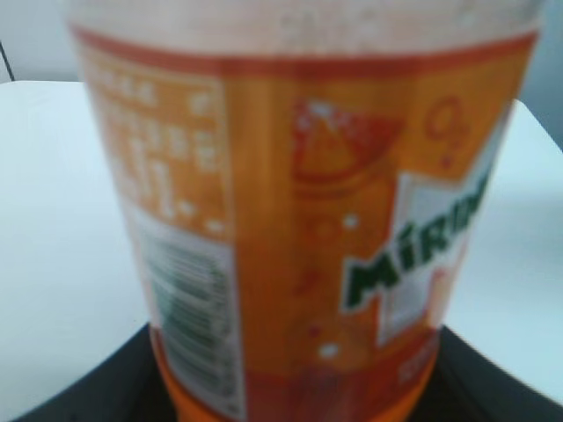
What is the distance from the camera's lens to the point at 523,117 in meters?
0.400

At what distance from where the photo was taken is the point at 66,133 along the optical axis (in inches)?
16.47

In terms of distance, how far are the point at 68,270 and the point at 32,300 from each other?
26 mm

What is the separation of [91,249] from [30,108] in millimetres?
273

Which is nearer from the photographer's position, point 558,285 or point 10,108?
point 558,285

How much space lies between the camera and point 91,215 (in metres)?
0.309

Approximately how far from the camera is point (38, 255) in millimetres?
277

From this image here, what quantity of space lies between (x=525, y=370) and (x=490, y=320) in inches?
1.15

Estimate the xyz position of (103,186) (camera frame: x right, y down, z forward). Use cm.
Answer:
(-13.9, -0.8, 34.0)

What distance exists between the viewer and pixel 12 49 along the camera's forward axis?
550 mm

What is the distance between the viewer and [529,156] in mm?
347

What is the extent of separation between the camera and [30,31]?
53.5 cm

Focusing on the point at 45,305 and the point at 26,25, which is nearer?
the point at 45,305

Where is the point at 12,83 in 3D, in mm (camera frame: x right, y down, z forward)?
(-336, -142, 545)

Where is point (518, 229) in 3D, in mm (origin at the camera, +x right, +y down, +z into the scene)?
(151, 21, 279)

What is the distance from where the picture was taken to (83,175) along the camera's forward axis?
35.5 centimetres

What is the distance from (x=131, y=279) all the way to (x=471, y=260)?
201mm

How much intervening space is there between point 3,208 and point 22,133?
5.28 inches

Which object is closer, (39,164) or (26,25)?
(39,164)

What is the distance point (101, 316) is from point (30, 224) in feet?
0.371

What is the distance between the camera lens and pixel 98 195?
0.331m

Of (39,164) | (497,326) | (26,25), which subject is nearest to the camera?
(497,326)

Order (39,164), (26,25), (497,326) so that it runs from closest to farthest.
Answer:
1. (497,326)
2. (39,164)
3. (26,25)
